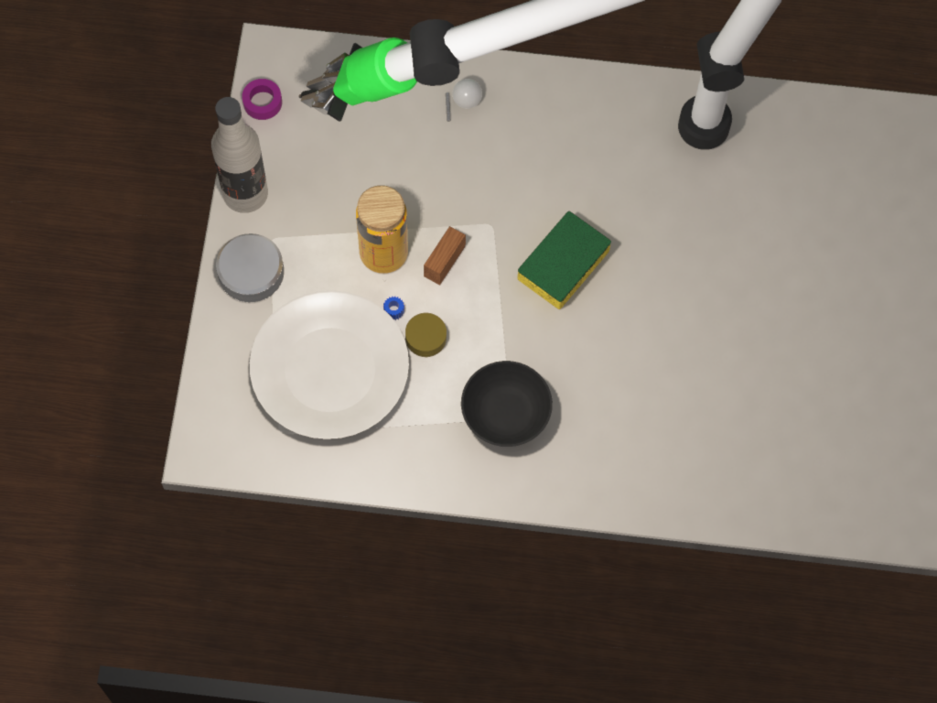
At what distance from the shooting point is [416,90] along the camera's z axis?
2.693 meters

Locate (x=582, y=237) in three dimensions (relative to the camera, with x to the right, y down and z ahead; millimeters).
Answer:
(147, -147, 2582)

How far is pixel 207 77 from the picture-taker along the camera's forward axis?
12.280 ft

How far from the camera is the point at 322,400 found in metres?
2.524

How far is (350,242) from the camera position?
2.609 meters

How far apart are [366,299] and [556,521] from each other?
373 millimetres

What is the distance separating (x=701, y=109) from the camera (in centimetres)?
259.8

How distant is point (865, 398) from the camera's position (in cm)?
253.9

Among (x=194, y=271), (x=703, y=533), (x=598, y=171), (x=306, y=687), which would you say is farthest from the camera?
(x=194, y=271)

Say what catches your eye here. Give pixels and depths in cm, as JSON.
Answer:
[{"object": "gear", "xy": [395, 303], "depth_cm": 256.8}, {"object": "bowl", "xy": [506, 404], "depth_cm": 252.5}]

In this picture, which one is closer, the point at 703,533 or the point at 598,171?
the point at 703,533

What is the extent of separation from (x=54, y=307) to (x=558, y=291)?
4.346 feet

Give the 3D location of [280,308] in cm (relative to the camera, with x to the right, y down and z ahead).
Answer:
(-23.9, -5.5, 254.7)

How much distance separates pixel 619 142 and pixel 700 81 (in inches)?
6.37

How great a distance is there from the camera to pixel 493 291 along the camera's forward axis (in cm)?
258.6

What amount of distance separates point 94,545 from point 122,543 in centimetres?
4.6

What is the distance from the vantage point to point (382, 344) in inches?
100.22

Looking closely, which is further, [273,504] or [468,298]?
[273,504]
